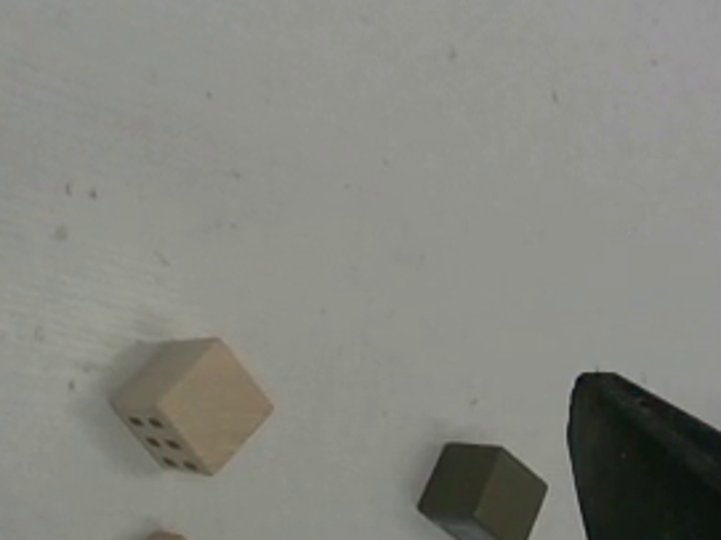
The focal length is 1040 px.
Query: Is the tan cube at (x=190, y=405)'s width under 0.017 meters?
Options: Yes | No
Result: No
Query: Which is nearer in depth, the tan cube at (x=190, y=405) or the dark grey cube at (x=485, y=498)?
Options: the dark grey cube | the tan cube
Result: the tan cube
